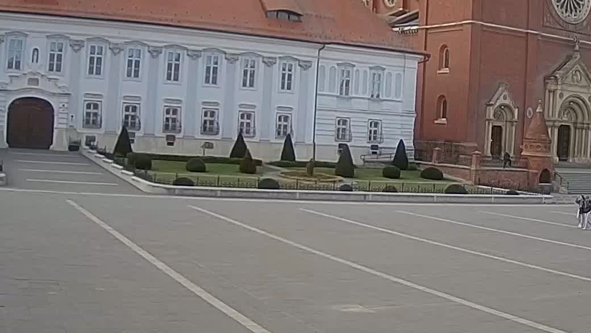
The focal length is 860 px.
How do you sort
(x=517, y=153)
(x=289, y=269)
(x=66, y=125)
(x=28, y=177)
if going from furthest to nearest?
1. (x=517, y=153)
2. (x=66, y=125)
3. (x=28, y=177)
4. (x=289, y=269)

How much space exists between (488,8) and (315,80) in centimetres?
1359

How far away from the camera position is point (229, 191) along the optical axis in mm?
33093

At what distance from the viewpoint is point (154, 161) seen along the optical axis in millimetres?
43340

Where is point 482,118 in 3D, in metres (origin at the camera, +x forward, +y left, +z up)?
(56.60, -12.39, 3.19)

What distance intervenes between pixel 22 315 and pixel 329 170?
110 ft

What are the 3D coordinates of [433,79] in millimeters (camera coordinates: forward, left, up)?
(58995, -9541, 5949)

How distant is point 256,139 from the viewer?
5106cm

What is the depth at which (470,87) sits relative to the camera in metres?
56.0

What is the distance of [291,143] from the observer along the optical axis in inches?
1898

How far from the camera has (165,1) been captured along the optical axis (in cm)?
5065

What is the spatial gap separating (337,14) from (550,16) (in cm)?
1670

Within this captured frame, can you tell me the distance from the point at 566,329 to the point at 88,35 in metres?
39.5

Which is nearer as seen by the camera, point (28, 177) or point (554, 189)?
point (28, 177)

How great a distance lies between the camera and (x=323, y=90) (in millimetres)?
52624

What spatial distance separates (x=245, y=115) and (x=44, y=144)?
11.4 metres

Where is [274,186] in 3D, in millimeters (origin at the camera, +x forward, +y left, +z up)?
(35615, 841, -808)

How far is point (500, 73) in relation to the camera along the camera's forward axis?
57636 millimetres

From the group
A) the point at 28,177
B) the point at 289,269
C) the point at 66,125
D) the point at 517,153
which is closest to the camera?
the point at 289,269

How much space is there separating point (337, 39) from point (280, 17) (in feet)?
12.4

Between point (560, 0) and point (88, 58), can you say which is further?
point (560, 0)

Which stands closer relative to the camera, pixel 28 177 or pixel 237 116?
pixel 28 177

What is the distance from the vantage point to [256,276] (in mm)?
16381
